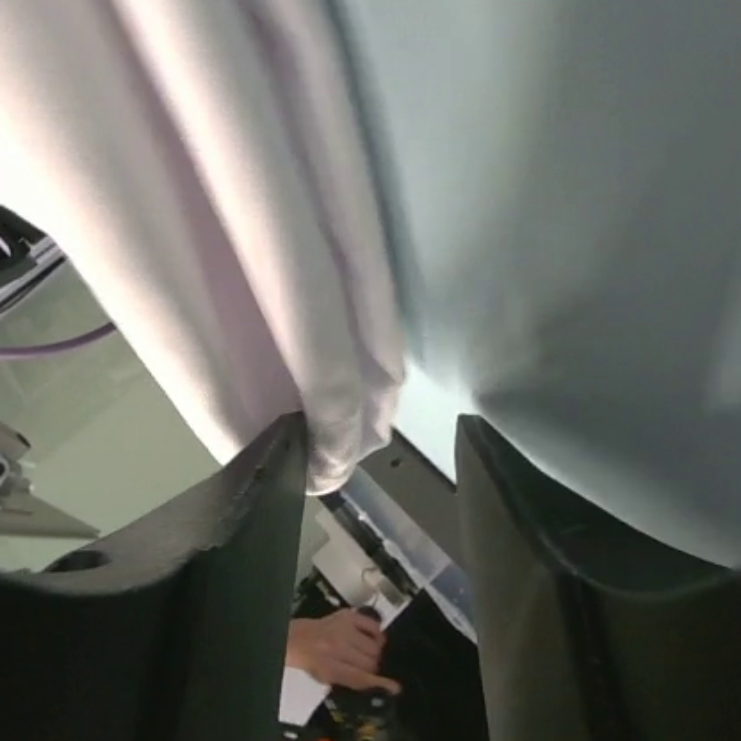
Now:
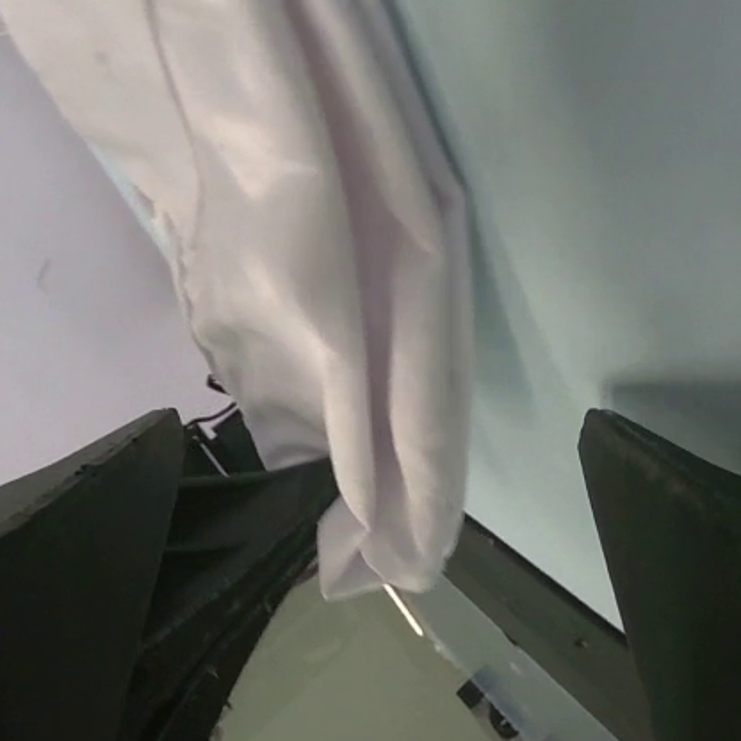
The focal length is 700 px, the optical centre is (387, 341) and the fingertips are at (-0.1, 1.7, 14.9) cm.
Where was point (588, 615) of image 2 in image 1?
[411, 450]
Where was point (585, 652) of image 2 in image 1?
[400, 470]
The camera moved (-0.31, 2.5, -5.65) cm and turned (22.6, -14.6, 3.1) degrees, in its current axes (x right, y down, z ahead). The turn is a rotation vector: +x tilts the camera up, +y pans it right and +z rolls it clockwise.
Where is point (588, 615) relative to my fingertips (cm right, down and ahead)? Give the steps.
In image 1: (411, 450)
Lens distortion: small
Without the rotation = (411, 450) rotated by (-22.6, 14.6, -3.1) degrees = (633, 777)
Parallax in y = 777 - 615 = 162 px
Pixels from centre = 777 - 341 = 436 px
Depth = (focal length * move down - pixels from centre * move ahead) / parallax = (700 * 2.5 - 436 * (-5.65)) / 162 = (1750 - (-2463.4)) / 162 = 4213.4 / 162 = 26.0 cm
Right of the camera = (x - centre x) * depth / focal length = (588 - 387) * 26.0 / 700 = 7.5 cm
Down from the camera = (y - centre y) * depth / focal length = (615 - 341) * 26.0 / 700 = 10.2 cm
Offset = (right, down, depth) - fingertips = (7.5, 10.2, 26.0) - (-0.1, 1.7, 14.9) = (7.6, 8.5, 11.1) cm
Would the fingertips close on that exact spot? no
